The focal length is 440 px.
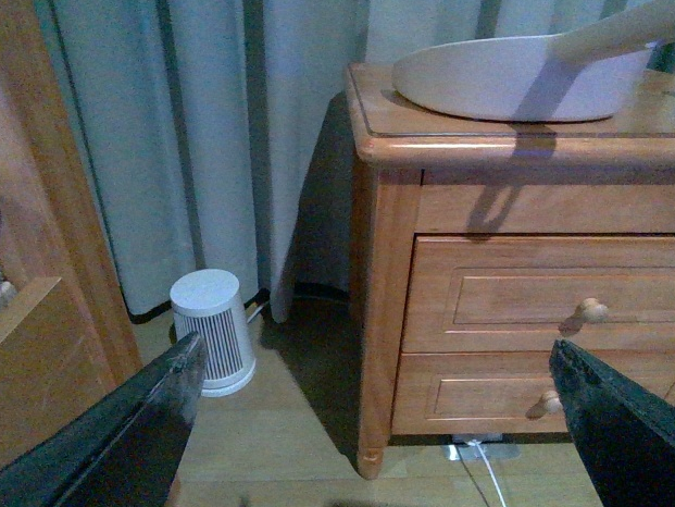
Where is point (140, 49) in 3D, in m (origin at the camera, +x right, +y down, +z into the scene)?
(-0.300, -0.311, 0.661)

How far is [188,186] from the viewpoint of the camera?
2.568ft

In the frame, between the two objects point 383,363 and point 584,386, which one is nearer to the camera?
point 584,386

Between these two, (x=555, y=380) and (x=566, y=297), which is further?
(x=566, y=297)

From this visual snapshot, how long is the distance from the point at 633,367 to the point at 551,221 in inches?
9.58

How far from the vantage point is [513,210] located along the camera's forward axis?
1.256 ft

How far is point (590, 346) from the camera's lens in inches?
18.62

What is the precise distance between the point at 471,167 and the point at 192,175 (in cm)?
54.3

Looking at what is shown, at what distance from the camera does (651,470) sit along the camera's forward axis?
71 millimetres

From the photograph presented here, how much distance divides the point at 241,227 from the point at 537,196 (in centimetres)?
54.6

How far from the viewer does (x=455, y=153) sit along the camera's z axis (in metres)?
0.341

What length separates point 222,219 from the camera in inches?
30.43

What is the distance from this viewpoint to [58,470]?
0.062 m

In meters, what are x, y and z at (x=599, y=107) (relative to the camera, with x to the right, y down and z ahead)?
(0.226, -0.126, 0.372)

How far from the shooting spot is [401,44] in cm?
64.2

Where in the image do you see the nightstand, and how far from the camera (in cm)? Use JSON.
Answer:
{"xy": [514, 210], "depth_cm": 38.3}

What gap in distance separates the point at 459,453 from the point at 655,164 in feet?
1.616

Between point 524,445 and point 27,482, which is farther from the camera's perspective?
point 524,445
